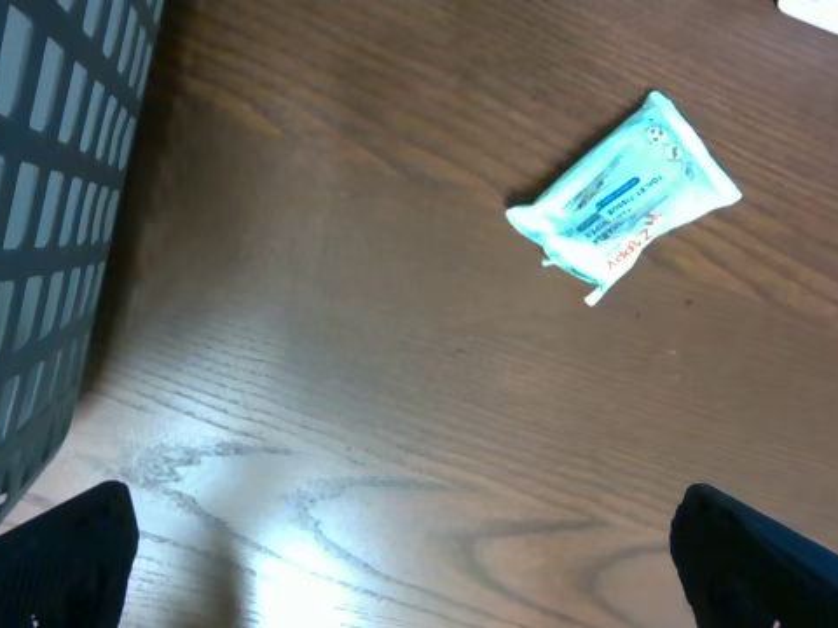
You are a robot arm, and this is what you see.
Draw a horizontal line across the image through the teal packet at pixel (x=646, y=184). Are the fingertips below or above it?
Below
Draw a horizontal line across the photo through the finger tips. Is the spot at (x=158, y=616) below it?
Yes
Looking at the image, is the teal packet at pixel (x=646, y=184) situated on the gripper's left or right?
Right
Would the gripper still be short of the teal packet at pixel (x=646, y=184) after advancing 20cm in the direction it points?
Yes
